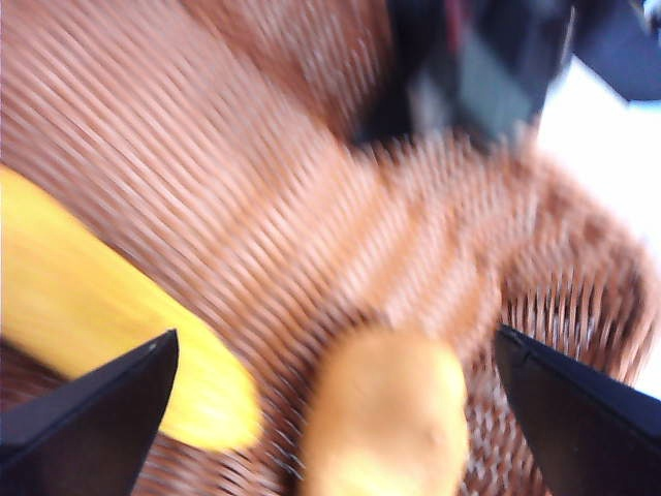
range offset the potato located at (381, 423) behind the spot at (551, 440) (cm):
10
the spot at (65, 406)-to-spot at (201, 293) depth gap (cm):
12
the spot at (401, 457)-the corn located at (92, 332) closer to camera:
corn located at (92, 332)
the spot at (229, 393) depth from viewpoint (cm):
11
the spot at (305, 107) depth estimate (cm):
21
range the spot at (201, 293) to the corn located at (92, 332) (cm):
5
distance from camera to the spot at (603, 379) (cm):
8
